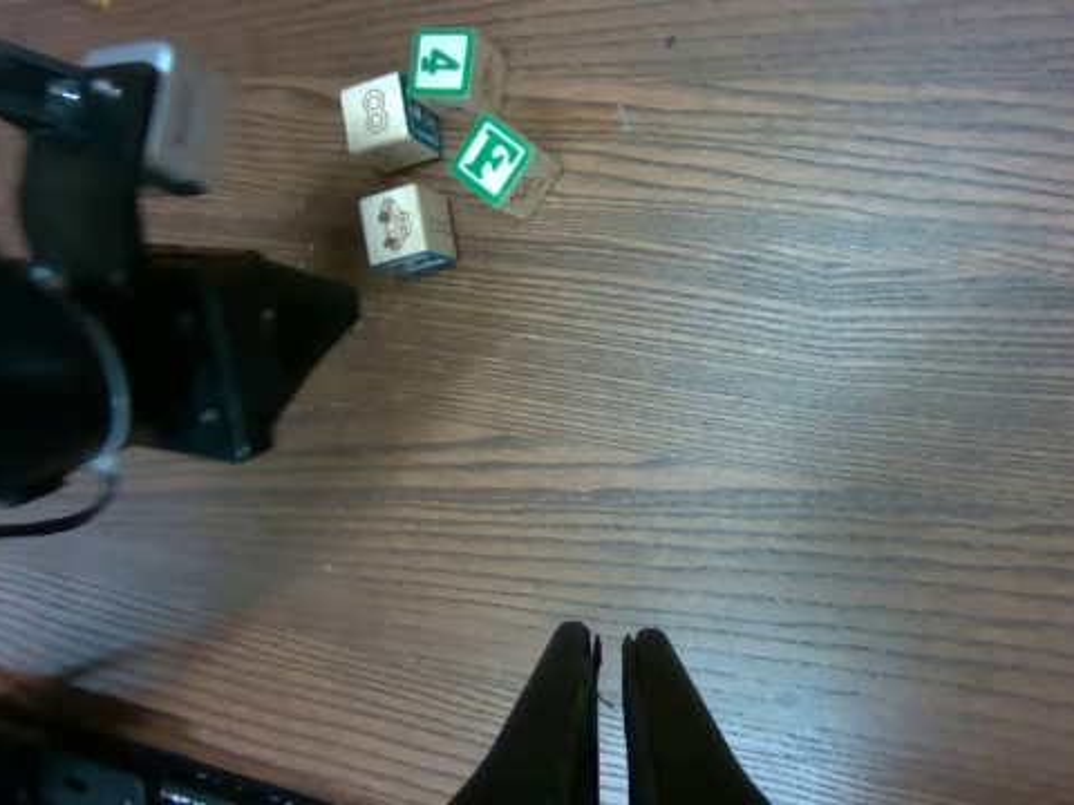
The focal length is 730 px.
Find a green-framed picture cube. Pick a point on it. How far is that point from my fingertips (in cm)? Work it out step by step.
Where the fingertips would meet: at (627, 665), depth ≈ 9.5 cm
Green-framed picture cube: at (459, 63), depth ≈ 30.5 cm
Forward = object depth - fingertip depth = 30.5 - 9.5 = 21.0 cm
Right of the fingertips ≈ -7.1 cm
Down from the fingertips ≈ -17.7 cm
Distance = sqrt(forward^2 + right^2 + down^2) = sqrt(21.0^2 + (-7.1)^2 + (-17.7)^2) = 28.4 cm
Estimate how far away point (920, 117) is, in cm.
28.5
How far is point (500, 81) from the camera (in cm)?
32.9
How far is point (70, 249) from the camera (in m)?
0.218
